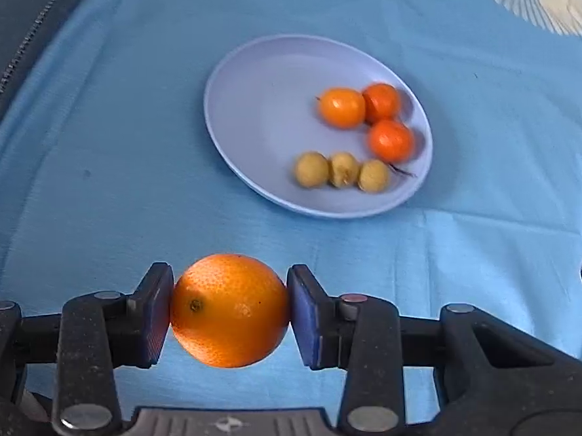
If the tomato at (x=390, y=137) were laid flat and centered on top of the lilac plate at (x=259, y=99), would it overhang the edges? no
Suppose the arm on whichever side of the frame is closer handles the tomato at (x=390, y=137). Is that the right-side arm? yes
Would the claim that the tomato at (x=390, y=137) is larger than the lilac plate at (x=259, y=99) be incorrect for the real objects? yes
